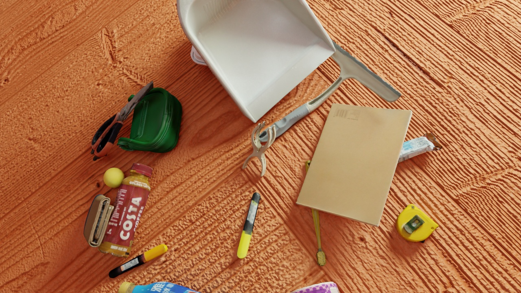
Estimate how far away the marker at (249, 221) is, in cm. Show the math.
Edges: (257, 192), (240, 258)
Real size parallel to the image plane ≈ 12.6 cm
Apparent size = √((257 − 240)² + (258 − 192)²) = 68 px
Focal length ≈ 370 px
Depth = focal length × real size / apparent size = 370 × 12.6 / 68 = 68.6 cm
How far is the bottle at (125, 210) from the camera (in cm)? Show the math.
Edges: (142, 164), (112, 255)
Real size parallel to the image plane ≈ 18.2 cm
Apparent size = √((142 − 112)² + (255 − 164)²) = 96 px
Depth = focal length × real size / apparent size = 370 × 18.2 / 96 = 70.1 cm
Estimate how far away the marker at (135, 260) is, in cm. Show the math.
Edges: (108, 275), (167, 246)
Real size parallel to the image plane ≈ 12.3 cm
Apparent size = √((167 − 108)² + (275 − 246)²) = 66 px
Depth = focal length × real size / apparent size = 370 × 12.3 / 66 = 69.0 cm
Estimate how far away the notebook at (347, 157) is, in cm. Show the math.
Edges: (369, 107), (336, 215)
Real size parallel to the image plane ≈ 19.9 cm
Apparent size = √((369 − 336)² + (215 − 107)²) = 113 px
Depth = focal length × real size / apparent size = 370 × 19.9 / 113 = 65.2 cm
